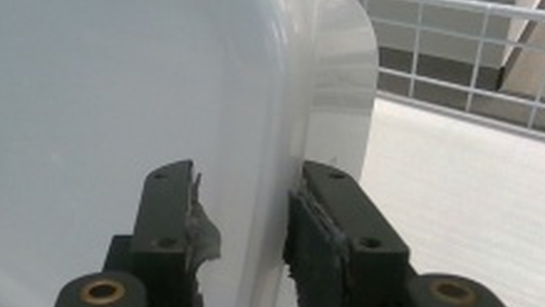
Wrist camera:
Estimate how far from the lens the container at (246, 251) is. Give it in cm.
around 10.7 centimetres

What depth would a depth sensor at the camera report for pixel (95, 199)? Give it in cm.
around 15.5 centimetres

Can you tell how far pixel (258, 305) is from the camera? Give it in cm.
around 11.2 centimetres

